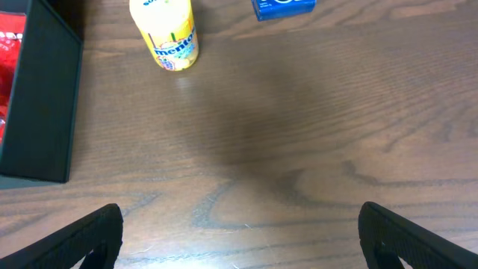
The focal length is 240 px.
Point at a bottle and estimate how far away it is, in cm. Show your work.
Pixel: (163, 19)
Endpoints: (143, 37), (194, 27)
Apparent size = sqrt((194 - 143)**2 + (37 - 27)**2) = 52 px
True size ~ 5.2 cm
Distance = focal length * true size / apparent size = 240 * 5.2 / 52 = 24.0 cm
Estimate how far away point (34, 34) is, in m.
0.224
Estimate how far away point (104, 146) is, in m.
0.270
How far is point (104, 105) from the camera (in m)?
0.284
